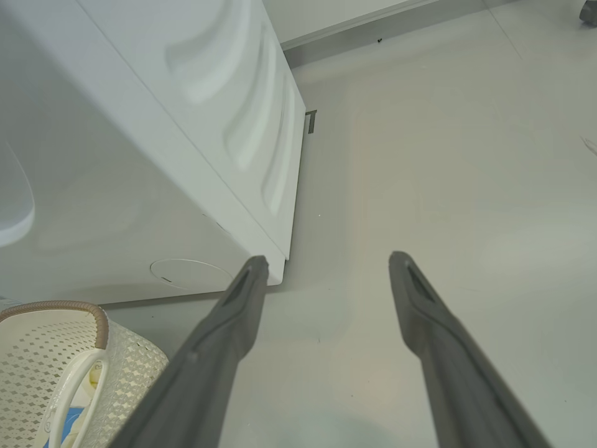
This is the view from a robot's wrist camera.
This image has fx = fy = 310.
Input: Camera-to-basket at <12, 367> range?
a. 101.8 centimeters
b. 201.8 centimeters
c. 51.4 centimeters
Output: c.
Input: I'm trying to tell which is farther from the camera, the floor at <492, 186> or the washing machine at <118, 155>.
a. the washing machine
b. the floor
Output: b.
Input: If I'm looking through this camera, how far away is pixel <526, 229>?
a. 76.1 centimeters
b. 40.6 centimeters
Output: b.
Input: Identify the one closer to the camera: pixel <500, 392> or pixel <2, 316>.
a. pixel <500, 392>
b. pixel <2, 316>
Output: a.
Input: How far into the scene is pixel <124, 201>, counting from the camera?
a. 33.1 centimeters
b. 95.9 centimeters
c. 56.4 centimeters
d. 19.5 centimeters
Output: a.
